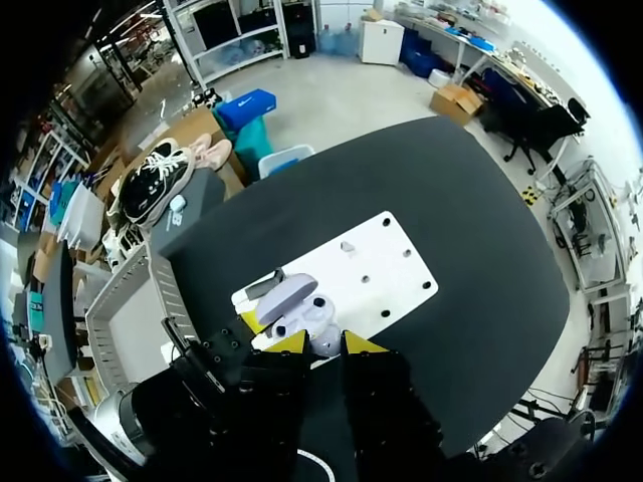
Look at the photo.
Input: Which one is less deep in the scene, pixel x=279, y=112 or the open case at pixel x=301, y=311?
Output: the open case at pixel x=301, y=311
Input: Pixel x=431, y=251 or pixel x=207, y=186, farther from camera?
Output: pixel x=207, y=186
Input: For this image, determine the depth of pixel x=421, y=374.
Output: 10.8 inches
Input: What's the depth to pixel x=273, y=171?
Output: 43.4 inches
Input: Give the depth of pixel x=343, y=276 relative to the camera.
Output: 12.5 inches
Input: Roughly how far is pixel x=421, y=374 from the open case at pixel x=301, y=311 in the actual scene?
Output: 10.4 inches
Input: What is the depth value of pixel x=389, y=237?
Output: 13.1 inches
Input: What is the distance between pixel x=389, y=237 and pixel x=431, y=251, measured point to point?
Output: 3.2 inches
